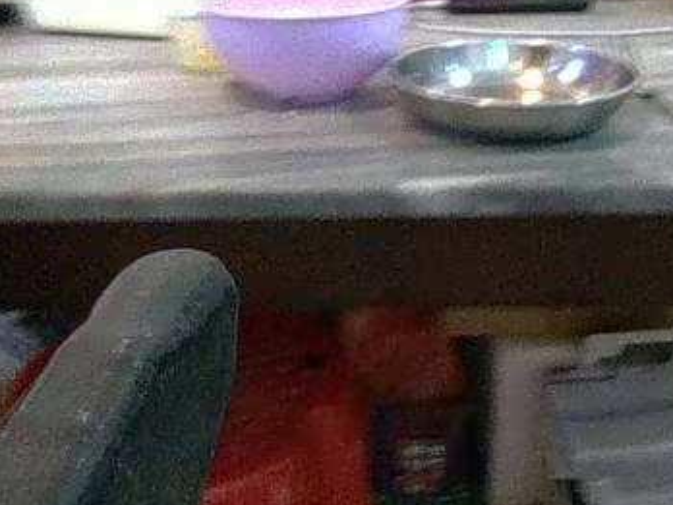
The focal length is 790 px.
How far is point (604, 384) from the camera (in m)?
0.97
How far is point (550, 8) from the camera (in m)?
0.81
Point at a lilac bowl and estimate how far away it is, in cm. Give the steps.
Pixel: (302, 43)
Edge pixels: (209, 41), (401, 41)
Size in pixels = 401 − 209 = 192 px
Real size ≈ 12.2 cm
Depth = focal length × real size / size in pixels = 790 × 12.2 / 192 = 50.2 cm
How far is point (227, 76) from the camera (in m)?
0.57
